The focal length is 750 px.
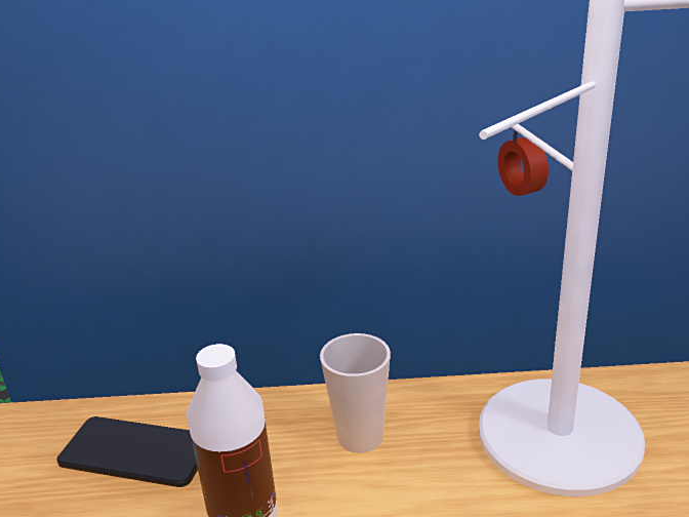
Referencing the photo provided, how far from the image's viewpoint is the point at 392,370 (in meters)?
1.042

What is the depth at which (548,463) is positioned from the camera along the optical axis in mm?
686

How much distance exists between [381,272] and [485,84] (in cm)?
26.7

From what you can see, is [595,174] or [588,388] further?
[588,388]

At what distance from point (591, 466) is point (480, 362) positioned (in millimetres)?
363

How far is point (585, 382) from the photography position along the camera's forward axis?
80.3 cm

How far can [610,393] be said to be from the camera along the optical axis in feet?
2.577

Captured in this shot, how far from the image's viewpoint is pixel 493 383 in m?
0.810

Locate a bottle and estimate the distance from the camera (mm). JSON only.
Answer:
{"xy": [230, 439], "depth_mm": 588}

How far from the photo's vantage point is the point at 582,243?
61.3 cm

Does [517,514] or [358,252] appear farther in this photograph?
[358,252]

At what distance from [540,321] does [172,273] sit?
49.0cm

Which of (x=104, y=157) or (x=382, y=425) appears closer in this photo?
(x=382, y=425)

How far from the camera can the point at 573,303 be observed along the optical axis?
642 millimetres

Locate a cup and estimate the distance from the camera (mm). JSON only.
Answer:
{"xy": [357, 391], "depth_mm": 681}

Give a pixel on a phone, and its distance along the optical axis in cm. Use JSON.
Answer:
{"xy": [131, 451], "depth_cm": 73.6}

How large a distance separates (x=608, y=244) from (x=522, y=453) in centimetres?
36.5

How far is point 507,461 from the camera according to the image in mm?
691

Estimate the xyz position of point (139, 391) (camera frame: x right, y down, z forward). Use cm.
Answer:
(-28.7, 18.6, 104.8)

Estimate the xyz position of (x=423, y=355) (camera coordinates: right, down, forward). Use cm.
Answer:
(10.9, 13.3, 103.1)
